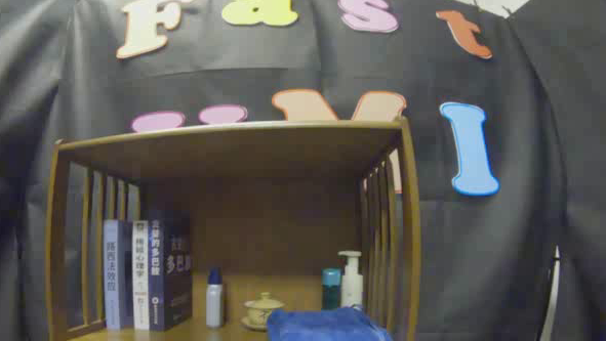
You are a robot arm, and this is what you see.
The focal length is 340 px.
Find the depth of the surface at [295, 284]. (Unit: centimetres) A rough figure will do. 72 cm
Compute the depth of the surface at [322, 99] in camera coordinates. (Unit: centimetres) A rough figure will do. 89 cm
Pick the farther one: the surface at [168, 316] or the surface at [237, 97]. the surface at [237, 97]
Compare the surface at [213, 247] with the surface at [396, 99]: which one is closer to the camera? the surface at [213, 247]
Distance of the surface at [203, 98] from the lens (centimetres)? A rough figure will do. 89 cm
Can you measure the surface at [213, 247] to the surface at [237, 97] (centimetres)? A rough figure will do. 46 cm
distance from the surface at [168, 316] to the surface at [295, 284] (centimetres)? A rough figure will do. 30 cm
